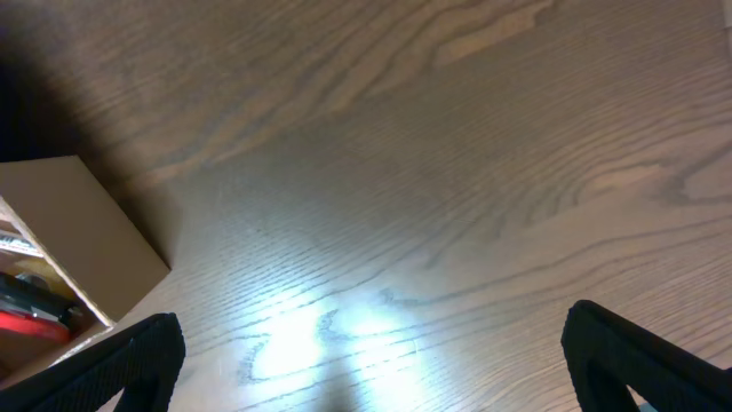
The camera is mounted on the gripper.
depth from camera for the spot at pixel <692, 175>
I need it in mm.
Roughly 382 mm.

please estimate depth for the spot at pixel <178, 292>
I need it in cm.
Roughly 36.2 cm.

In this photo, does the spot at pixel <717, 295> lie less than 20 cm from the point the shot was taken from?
No.

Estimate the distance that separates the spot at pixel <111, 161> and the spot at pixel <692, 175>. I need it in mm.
Roughly 572 mm.

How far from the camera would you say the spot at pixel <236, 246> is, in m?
Roughly 0.357 m.

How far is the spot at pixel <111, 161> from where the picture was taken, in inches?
Roughly 13.1 in.

